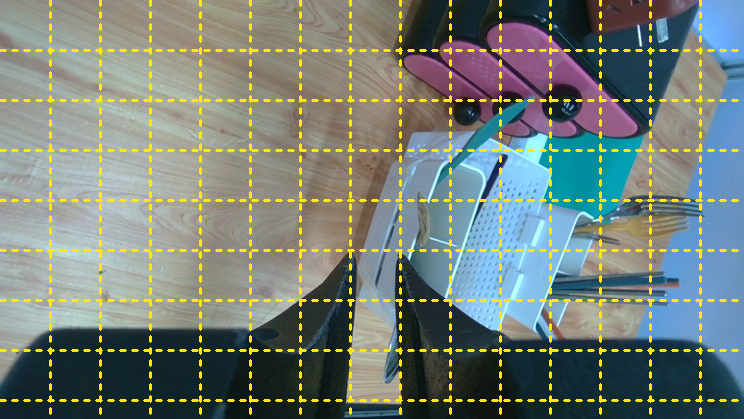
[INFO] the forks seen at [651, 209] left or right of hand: Right.
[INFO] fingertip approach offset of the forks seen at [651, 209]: 15.5 centimeters.
